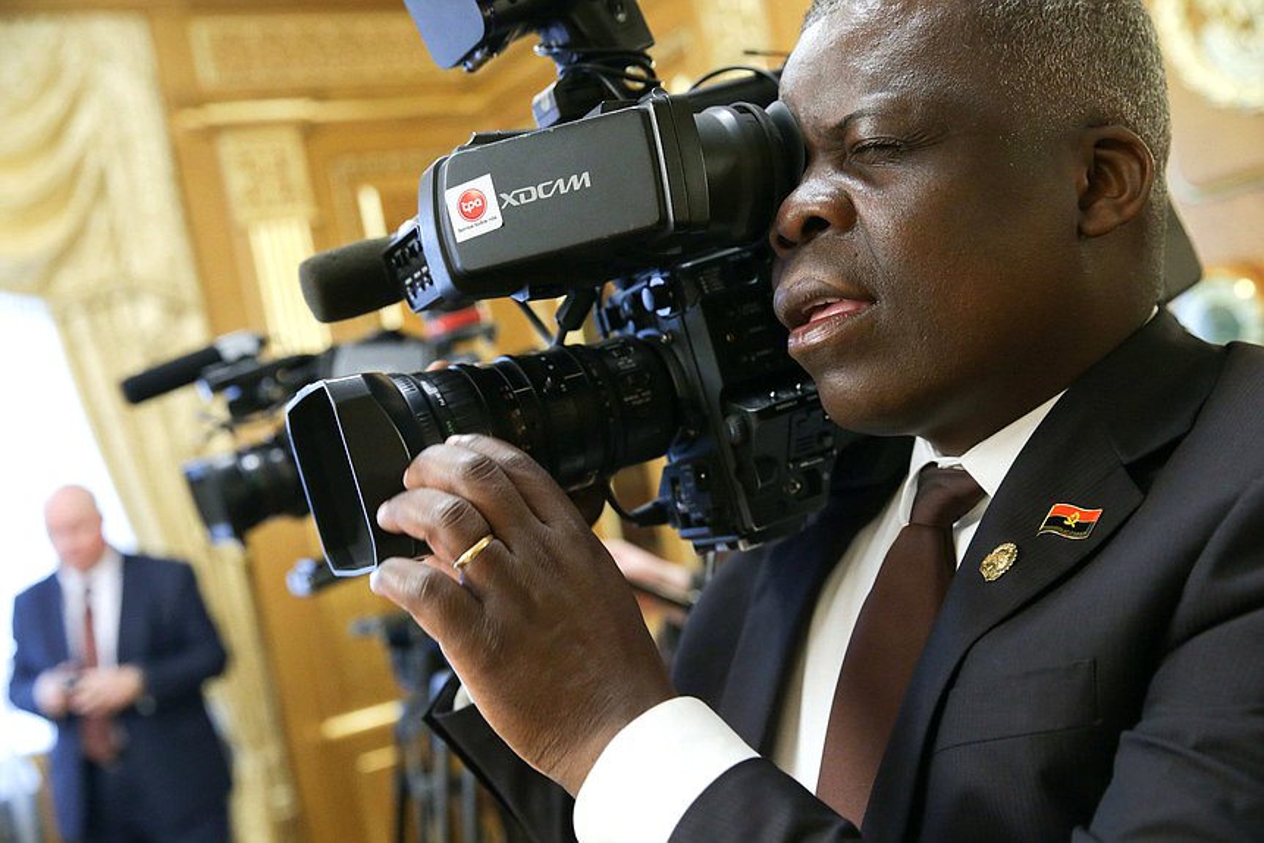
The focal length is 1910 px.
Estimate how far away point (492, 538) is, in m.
1.072
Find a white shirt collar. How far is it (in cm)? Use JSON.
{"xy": [978, 456], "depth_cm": 117.4}
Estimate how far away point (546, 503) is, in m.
1.100
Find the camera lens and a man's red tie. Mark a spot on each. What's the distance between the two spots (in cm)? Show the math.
Camera lens: pixel (474, 400), depth ≈ 118.8 cm
Man's red tie: pixel (890, 638), depth ≈ 118.6 cm
Gap across the image ≈ 29.8 cm
Depth gap = 118.8 − 118.6 = 0.2 cm
Total distance = √(gap across the image² + depth gap²) = √(29.8² + 0.2²) = 29.8 cm
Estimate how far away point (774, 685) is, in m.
1.268
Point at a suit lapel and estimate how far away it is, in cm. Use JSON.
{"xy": [802, 586], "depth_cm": 130.0}
